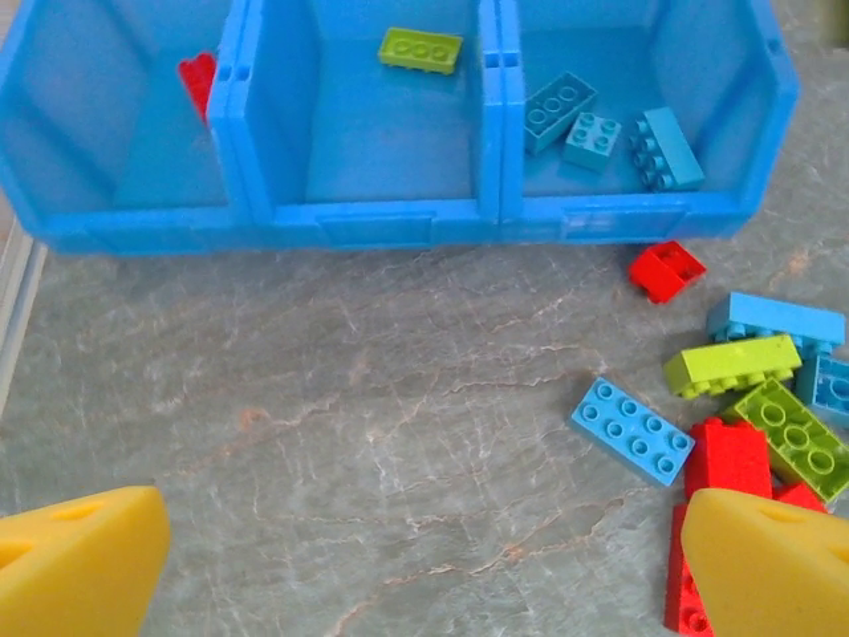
forward reach from fingertips to the lime lego at <421, 49>	41.7 centimetres
the single red lego at <666, 270> L/R of the jaws	right
jaw alignment to the lime lego at <421, 49>	left 0.5 centimetres, then up 8.6 centimetres
tool tip to the single red lego at <666, 270> along axis	23.1 centimetres
